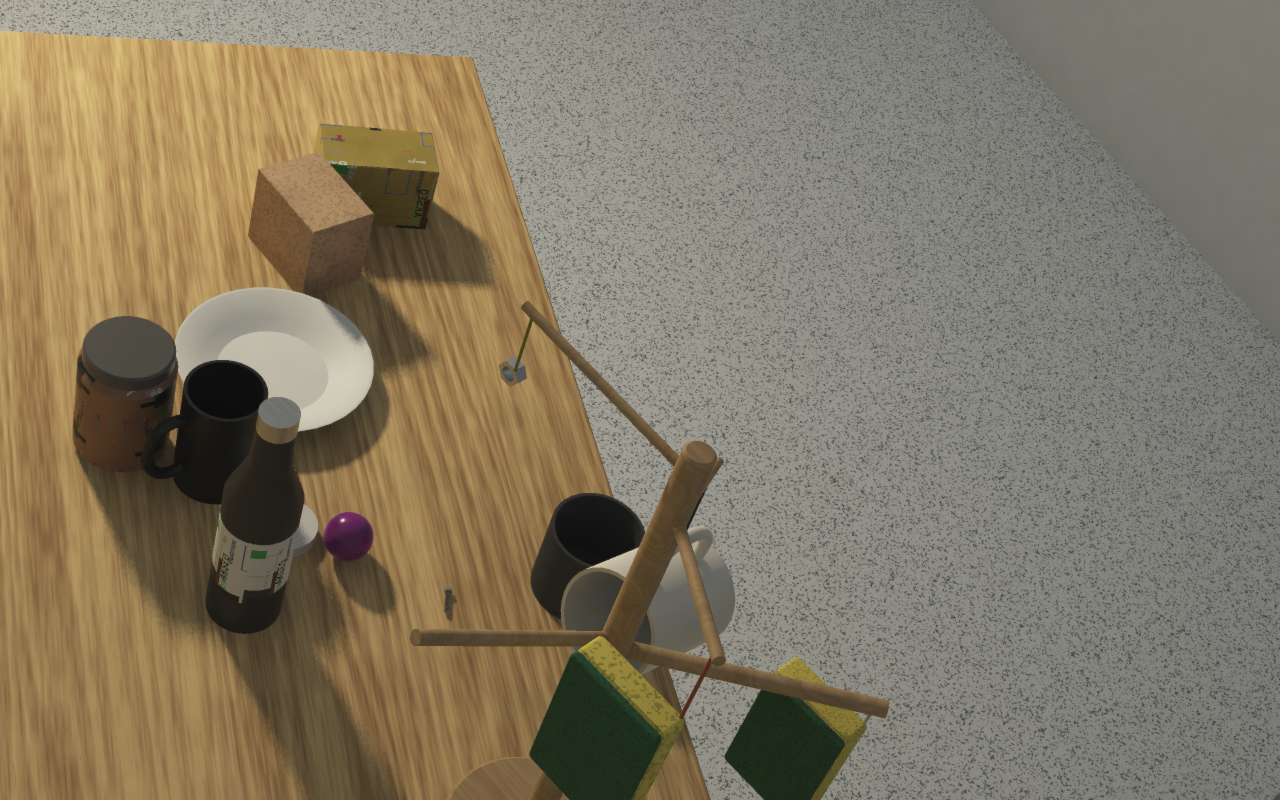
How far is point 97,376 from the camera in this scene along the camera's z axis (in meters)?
1.409

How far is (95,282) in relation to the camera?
162.2 cm

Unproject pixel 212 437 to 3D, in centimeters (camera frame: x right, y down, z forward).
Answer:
(-34.2, 3.0, 143.0)

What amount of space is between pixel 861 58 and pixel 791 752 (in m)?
2.928

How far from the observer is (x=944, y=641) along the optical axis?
285.0 centimetres

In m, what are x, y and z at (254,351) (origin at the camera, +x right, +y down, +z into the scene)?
(-0.348, -0.044, 1.612)

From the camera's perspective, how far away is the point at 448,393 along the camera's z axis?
5.406 ft

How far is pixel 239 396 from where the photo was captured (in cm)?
148.5

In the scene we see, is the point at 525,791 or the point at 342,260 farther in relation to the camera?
the point at 342,260

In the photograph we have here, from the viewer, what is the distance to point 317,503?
1.520 m

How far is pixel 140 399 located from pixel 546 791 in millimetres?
455

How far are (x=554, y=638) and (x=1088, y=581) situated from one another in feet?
6.821

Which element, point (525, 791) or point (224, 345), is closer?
point (525, 791)

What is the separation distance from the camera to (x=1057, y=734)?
2.783 metres

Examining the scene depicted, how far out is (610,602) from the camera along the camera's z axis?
1.288m

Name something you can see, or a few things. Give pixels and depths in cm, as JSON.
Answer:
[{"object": "bottle", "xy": [258, 525], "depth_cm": 131.6}, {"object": "mug", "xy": [208, 435], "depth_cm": 142.9}]

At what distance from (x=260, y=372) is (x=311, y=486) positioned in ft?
0.434
